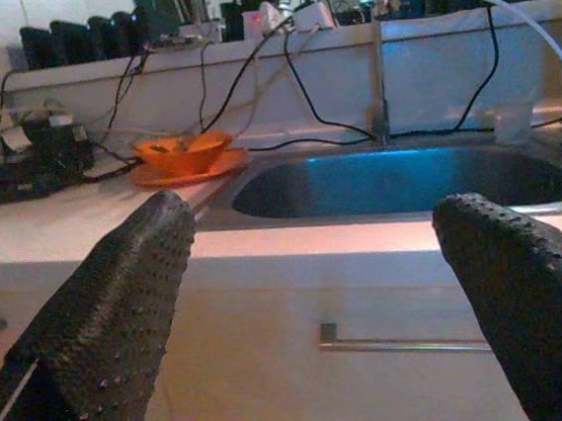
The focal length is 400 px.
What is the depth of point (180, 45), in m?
0.793
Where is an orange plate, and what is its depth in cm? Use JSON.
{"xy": [145, 176], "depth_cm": 69.3}
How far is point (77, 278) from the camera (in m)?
0.067
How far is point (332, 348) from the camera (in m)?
0.363
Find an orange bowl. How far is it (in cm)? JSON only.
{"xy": [177, 156], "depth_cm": 65.2}
